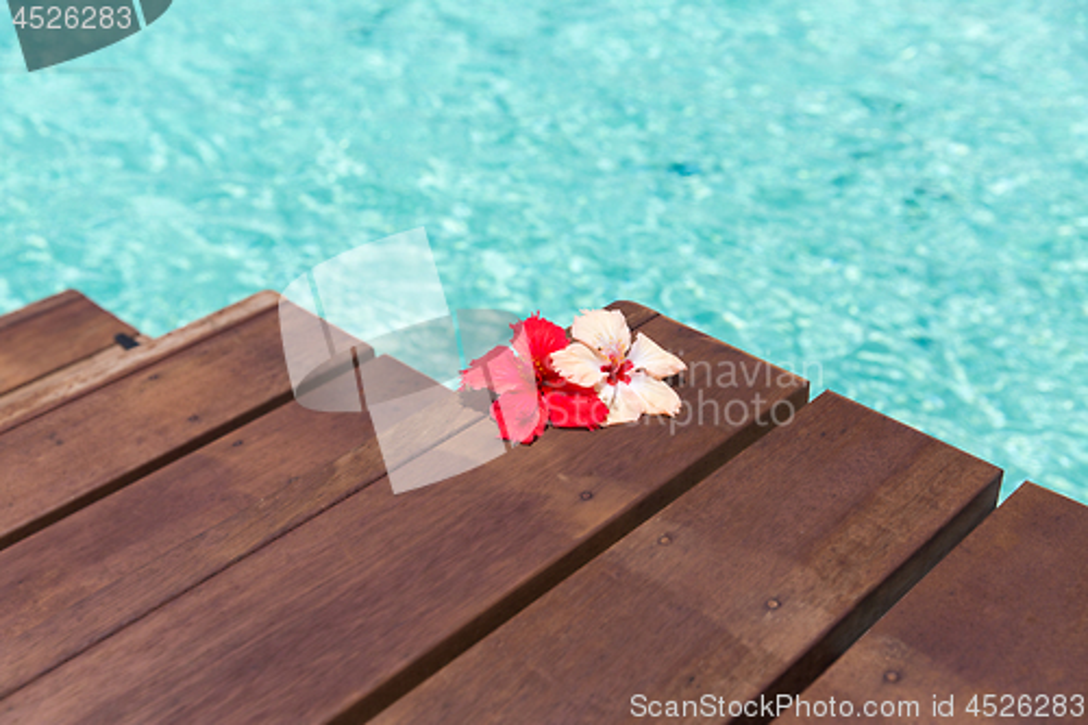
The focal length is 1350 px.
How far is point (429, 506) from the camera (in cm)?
81.7
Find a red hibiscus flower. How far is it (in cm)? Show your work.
Position in the image: (532, 384)
Opposite edges: (490, 351), (595, 427)
Apparent size = √((595 − 490)² + (427 − 351)²) = 130 px
True size ≈ 8.5 cm
Distance from the camera = focal length × true size / apparent size = 1350 × 8.5 / 130 = 88.3 cm
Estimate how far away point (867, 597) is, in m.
0.743
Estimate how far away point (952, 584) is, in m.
0.746
